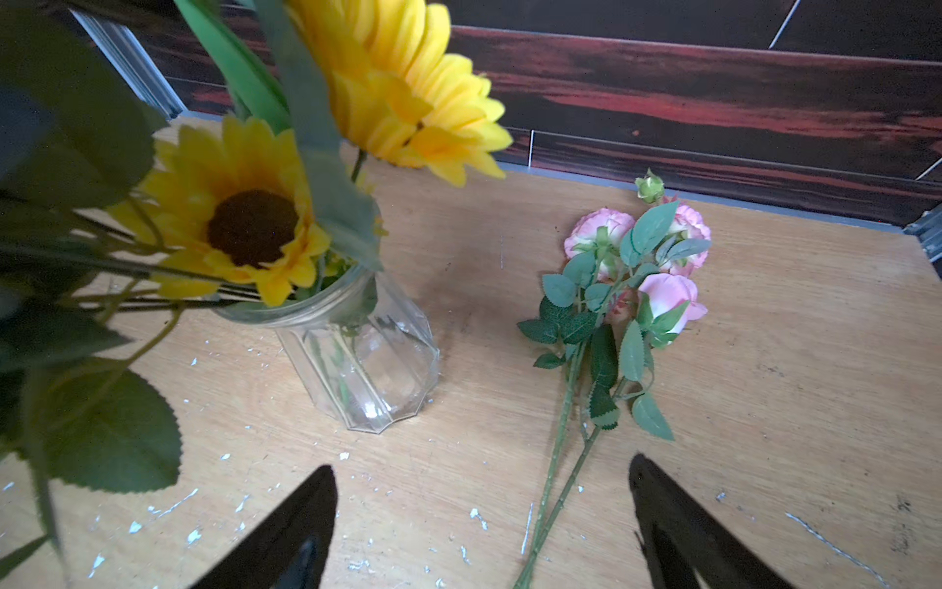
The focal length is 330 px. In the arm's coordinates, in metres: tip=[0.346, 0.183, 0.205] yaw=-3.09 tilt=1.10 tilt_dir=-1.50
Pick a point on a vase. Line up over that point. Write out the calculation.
Vase: pixel (354, 334)
Going straight down, the gripper lands at: (484, 525)
Error right in the picture ≈ -0.083 m
Error up in the picture ≈ 0.090 m
Picture right, in the arm's axes = (cos(yaw), sin(yaw)) = (cos(-3.09), sin(-3.09)) = (-0.999, -0.052)
Picture up, in the arm's axes = (-sin(yaw), cos(yaw)) = (0.052, -0.999)
Move = error right × picture right + error up × picture up = -0.083 × (-0.999, -0.052) + 0.090 × (0.052, -0.999) = (0.088, -0.086) m
Target = tip + move = (0.346, 0.183) + (0.088, -0.086) = (0.434, 0.097) m
Length of the move = √(0.088² + (-0.086)²) = 0.123 m
Already lined up (within 0.02 m)? 0.123 ≥ 0.02, so no
